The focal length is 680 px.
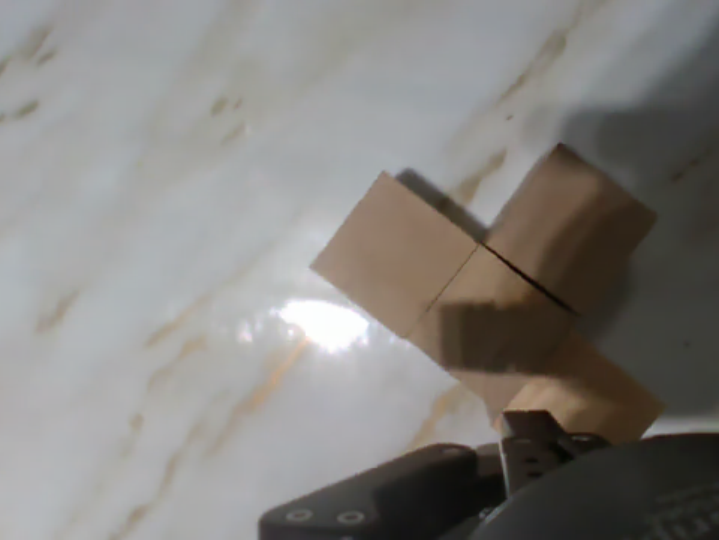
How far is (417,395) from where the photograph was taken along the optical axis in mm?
379

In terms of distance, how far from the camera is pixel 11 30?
1.290ft

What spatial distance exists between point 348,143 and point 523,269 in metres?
0.126

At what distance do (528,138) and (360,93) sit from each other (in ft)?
0.314

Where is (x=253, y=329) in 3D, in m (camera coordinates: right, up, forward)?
(-0.059, -0.033, 0.386)

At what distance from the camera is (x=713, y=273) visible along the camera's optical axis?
361mm

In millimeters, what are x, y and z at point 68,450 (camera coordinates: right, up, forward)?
(-164, -102, 398)

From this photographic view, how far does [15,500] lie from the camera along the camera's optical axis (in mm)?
402

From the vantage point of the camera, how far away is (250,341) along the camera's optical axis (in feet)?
1.268

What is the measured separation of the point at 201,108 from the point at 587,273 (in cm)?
22.6

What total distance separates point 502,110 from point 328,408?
192 mm

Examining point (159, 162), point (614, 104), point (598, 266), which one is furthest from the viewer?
point (159, 162)

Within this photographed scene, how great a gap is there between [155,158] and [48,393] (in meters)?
0.146

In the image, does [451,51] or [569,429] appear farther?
[451,51]

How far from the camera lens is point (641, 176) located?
36.3cm

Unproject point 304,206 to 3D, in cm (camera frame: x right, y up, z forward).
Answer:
(-3.0, 3.6, 38.1)

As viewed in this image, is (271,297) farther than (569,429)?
Yes

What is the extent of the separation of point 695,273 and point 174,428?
30.4 cm

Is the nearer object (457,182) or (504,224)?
(504,224)

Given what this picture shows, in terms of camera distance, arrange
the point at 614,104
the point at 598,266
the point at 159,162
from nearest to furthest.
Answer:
1. the point at 598,266
2. the point at 614,104
3. the point at 159,162

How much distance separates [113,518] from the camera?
15.63 inches

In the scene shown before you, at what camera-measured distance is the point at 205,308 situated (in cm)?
38.8

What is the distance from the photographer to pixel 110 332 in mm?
394
